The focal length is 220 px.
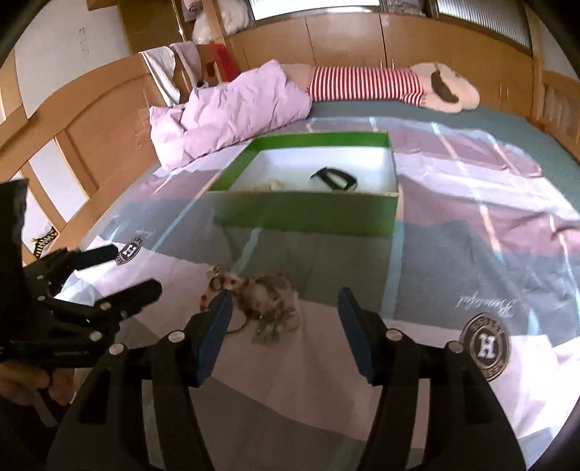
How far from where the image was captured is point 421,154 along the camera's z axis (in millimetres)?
415

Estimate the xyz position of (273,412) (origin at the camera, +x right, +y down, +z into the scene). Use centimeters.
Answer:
(-1.3, 16.9, 16.3)

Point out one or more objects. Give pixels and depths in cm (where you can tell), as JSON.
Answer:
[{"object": "black watch", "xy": [334, 178]}, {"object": "pale watch", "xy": [270, 183], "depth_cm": 36.7}, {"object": "striped sheet", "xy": [489, 225]}]

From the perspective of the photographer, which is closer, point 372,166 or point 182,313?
point 182,313

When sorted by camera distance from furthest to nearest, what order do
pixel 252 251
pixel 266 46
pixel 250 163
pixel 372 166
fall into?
pixel 266 46 > pixel 250 163 > pixel 372 166 > pixel 252 251

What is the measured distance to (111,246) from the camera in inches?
7.05

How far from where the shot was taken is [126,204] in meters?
0.546

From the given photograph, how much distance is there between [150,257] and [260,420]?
0.331m

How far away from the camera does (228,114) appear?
0.591 metres

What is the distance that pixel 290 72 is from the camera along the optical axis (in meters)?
0.812

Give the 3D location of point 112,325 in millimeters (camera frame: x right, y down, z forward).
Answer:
(-97, 50, 88)

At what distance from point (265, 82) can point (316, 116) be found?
0.217m

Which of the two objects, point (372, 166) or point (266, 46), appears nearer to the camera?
point (372, 166)

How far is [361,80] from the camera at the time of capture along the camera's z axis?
75.6 centimetres

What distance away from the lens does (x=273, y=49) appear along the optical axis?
897 mm

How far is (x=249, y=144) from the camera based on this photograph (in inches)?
16.72

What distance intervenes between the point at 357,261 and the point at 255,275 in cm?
13.2

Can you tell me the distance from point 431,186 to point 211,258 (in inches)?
15.57
